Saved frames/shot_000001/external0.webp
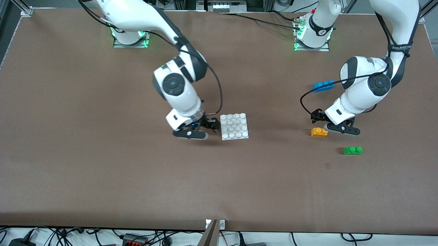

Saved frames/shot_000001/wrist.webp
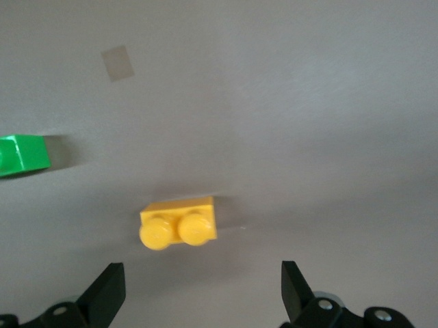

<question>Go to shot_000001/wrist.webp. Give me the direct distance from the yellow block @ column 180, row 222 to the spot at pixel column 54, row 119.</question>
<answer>Around 6.2in</answer>
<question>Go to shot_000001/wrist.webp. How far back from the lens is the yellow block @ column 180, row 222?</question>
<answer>Around 8.8in</answer>
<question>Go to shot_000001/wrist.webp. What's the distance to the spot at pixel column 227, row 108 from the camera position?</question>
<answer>Around 10.2in</answer>
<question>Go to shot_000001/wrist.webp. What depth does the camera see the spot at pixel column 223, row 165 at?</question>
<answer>Around 10.4in</answer>
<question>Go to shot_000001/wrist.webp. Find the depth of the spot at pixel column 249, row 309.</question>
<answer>Around 10.9in</answer>
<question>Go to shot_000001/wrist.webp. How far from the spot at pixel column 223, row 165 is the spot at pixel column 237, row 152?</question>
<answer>Around 0.8in</answer>
